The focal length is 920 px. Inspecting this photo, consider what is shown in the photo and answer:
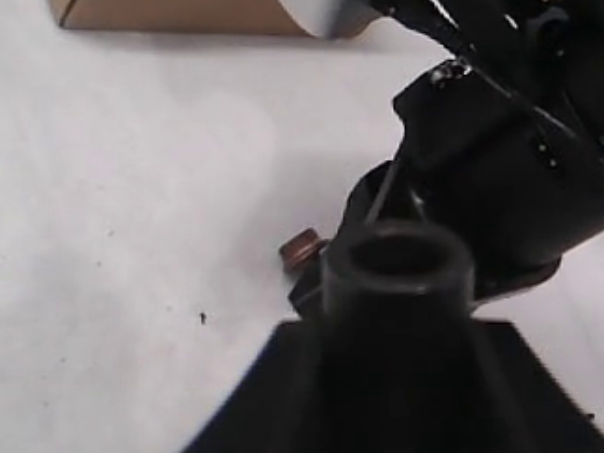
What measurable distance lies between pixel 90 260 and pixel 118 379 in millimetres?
40

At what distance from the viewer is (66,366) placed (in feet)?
0.923

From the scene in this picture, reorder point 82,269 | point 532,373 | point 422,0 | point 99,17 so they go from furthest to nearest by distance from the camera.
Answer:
point 99,17, point 82,269, point 422,0, point 532,373

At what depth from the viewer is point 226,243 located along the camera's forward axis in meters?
0.332

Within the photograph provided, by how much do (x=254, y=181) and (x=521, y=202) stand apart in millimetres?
137

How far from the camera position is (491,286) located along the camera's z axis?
253mm

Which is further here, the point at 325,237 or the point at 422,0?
the point at 325,237

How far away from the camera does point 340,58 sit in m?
0.417

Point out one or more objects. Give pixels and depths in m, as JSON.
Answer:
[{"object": "sleeve", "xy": [396, 293], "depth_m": 0.100}]

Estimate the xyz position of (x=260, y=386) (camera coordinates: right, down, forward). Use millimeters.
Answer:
(-4, 17, 99)

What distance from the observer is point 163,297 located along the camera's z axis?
0.309 metres

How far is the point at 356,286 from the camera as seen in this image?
101 millimetres

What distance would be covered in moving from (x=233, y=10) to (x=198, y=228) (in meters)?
0.099

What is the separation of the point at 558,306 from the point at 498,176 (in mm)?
185

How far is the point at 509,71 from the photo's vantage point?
226mm

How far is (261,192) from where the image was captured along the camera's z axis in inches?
13.87

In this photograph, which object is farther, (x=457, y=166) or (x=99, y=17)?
(x=99, y=17)

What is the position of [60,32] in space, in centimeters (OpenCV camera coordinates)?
(-8.8, -7.1, 34.1)
